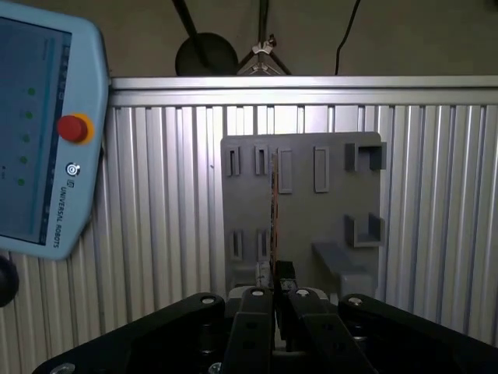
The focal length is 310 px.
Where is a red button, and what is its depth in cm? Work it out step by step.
Position in the image: (71, 128)
Opposite edges: (72, 115), (72, 142)
Size in the image = 142 - 115 = 27 px
Actual size ~ 2.9 cm
Distance from the camera = focal length * actual size / size in the image = 310 * 2.9 / 27 = 33.3 cm
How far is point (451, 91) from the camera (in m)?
0.39
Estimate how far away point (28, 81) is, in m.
0.36
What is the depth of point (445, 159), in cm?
40.3
